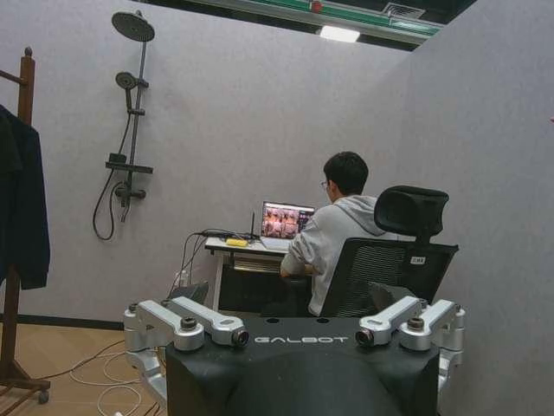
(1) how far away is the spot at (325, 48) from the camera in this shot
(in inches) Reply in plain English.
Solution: The camera sees the spot at (325, 48) at a depth of 91.4 inches.
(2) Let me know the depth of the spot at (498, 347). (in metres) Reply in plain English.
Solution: In this image, the depth of the spot at (498, 347) is roughly 1.387 metres.
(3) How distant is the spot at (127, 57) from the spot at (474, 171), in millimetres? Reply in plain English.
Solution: Going straight from the spot at (474, 171) to the spot at (127, 57) covers 2152 millimetres.
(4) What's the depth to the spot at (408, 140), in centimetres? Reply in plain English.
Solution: The spot at (408, 140) has a depth from the camera of 230.2 centimetres.
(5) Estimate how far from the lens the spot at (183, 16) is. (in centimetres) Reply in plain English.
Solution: The spot at (183, 16) sits 217.1 centimetres from the camera.
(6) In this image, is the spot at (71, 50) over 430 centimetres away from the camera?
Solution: no
